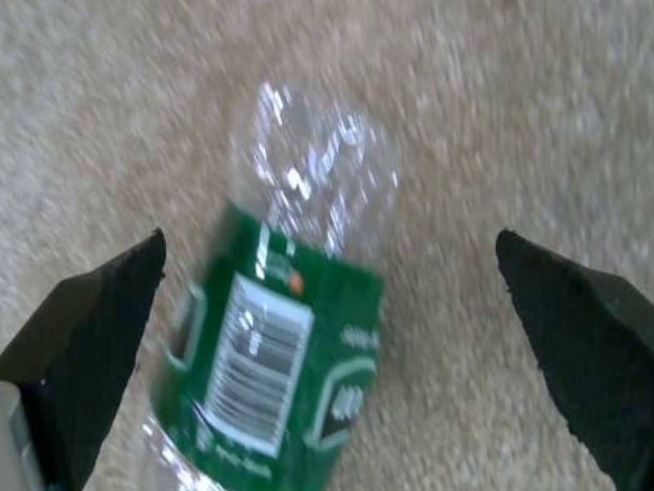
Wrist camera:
Out of the point at (552, 485) and the point at (13, 174), the one further from the camera is the point at (13, 174).
The estimated depth of the point at (143, 391) from the camera is 151 millimeters.
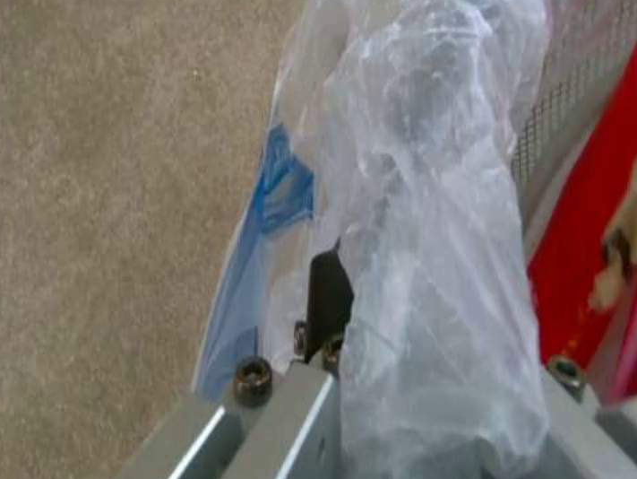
Out of the point at (443, 382) and the point at (34, 206), the one further from the camera is the point at (34, 206).
The estimated depth of the point at (92, 25) from the camera is 497 millimeters.
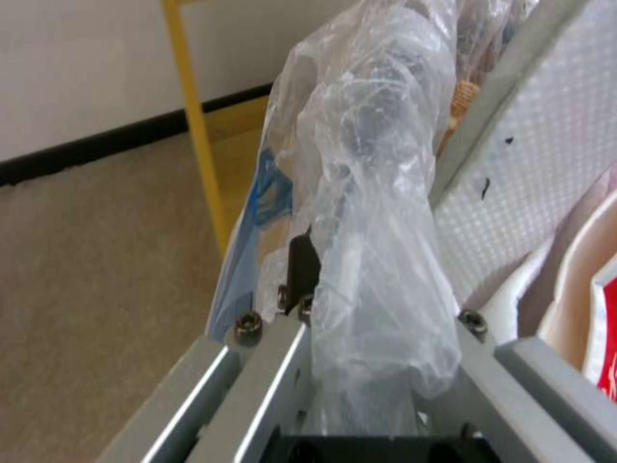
Out of the point at (78, 387) and the point at (156, 68), the one further from the camera is the point at (156, 68).
The estimated depth of the point at (15, 157) from the camera is 686 millimeters.
